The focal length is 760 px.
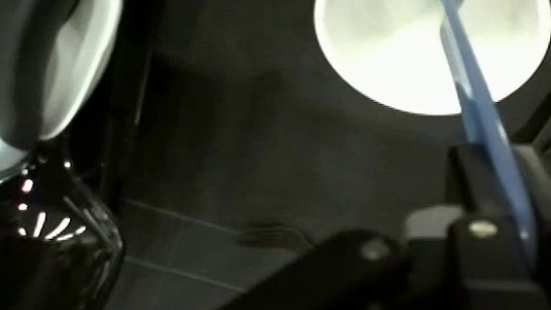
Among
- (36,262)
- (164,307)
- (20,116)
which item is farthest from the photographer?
(164,307)

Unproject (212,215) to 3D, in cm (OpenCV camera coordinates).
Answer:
(-4.5, 4.4, 56.5)

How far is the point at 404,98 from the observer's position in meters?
0.293

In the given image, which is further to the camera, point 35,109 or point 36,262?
point 36,262

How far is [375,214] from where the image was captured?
52.0cm

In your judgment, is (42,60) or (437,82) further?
(437,82)

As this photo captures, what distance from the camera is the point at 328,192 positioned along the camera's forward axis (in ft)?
1.686

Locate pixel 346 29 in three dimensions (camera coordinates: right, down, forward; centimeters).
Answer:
(2.7, -4.8, 28.7)

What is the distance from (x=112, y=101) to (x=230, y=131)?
220mm

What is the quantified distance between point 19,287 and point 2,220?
0.078ft

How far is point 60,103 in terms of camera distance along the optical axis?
226 mm

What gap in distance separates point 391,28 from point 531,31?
6.0cm

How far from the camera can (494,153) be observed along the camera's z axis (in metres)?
0.153

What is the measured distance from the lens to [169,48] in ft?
1.497

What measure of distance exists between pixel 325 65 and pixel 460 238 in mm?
318

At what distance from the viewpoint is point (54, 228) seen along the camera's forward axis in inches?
9.92

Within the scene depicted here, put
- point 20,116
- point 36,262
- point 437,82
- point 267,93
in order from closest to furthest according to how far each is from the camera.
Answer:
point 20,116
point 36,262
point 437,82
point 267,93

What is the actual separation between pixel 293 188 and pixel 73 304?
284mm

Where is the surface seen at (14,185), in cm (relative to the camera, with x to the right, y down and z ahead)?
(-8.4, 1.0, 25.8)

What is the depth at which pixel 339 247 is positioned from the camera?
11.9cm

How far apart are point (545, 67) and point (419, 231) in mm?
294

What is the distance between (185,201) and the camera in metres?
0.560

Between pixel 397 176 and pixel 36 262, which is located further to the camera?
pixel 397 176
